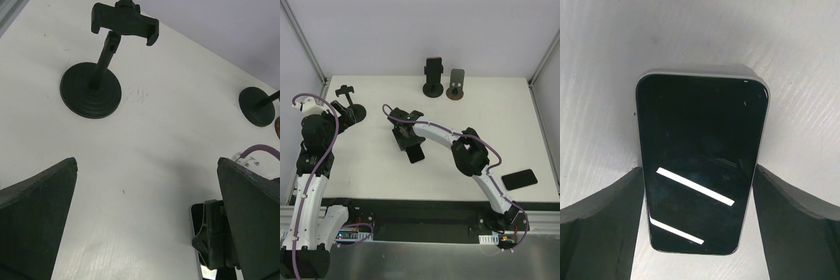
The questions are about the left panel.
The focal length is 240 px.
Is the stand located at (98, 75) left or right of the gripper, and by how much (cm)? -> The lateral shift required before the jaws line up with the stand located at (98, 75) is 8.3 cm left.
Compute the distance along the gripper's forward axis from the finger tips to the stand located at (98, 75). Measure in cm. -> The fingertips would draw even with the stand located at (98, 75) after a forward move of 24.9 cm.
